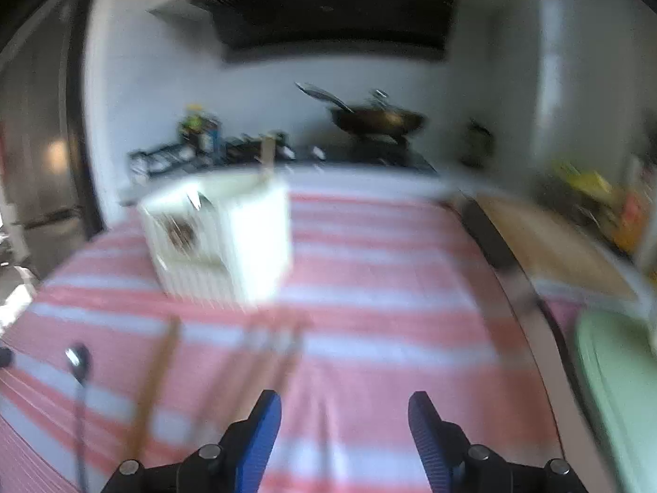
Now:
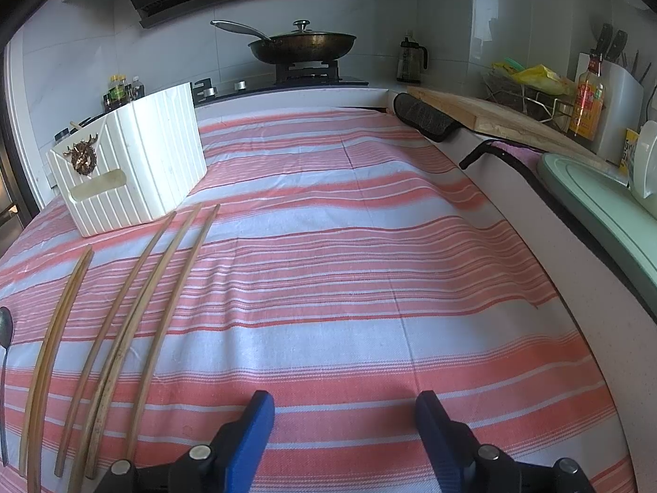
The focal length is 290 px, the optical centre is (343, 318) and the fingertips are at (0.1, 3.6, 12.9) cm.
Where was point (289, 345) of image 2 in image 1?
[368, 465]
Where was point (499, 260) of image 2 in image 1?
[524, 408]
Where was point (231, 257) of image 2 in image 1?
[324, 380]
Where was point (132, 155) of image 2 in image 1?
[235, 257]
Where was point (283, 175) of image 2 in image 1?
[362, 289]
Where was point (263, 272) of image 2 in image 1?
[351, 401]
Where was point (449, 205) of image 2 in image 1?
[496, 352]
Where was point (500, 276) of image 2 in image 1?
[520, 423]
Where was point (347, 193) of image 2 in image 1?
[418, 328]
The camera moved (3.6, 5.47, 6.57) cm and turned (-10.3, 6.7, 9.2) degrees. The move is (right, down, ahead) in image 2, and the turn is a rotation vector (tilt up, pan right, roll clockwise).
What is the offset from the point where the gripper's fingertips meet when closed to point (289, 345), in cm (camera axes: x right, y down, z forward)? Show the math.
In image 1: (368, 465)
Lens distortion: too large to triangulate
Depth ≈ 14.1 cm
Right of the camera = (x - centre x) · depth / focal length = (289 - 343) · 14.1 / 290 = -2.6 cm
Down from the camera = (y - centre y) · depth / focal length = (345 - 318) · 14.1 / 290 = 1.3 cm
Offset = (right, down, depth) - fingertips = (-2.6, 1.3, 14.1) - (0.1, 3.6, 12.9) = (-2.7, -2.3, 1.2) cm
If I closed now, would that point be between the fingertips? no
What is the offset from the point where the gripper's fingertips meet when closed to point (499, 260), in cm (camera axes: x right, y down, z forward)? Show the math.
In image 1: (524, 408)
Lens distortion: too large to triangulate
Depth ≈ 17.1 cm
Right of the camera ≈ 10.4 cm
Down from the camera ≈ -3.9 cm
Offset = (right, down, depth) - fingertips = (10.4, -3.9, 17.1) - (0.1, 3.6, 12.9) = (10.3, -7.5, 4.2) cm
If I closed now, would that point be between the fingertips? no
